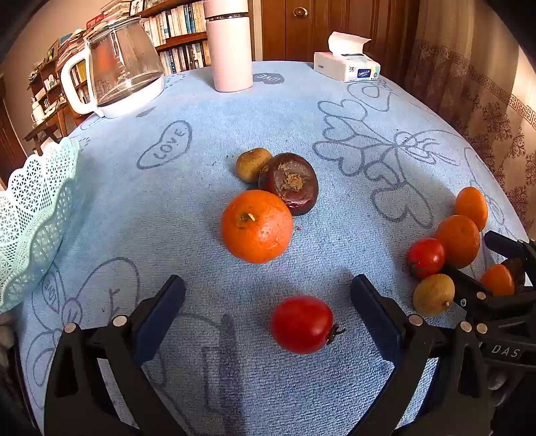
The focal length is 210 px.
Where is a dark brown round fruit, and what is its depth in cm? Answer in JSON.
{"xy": [287, 176], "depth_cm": 12.6}
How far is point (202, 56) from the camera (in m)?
0.779
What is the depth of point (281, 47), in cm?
81.7
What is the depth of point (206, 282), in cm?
11.0
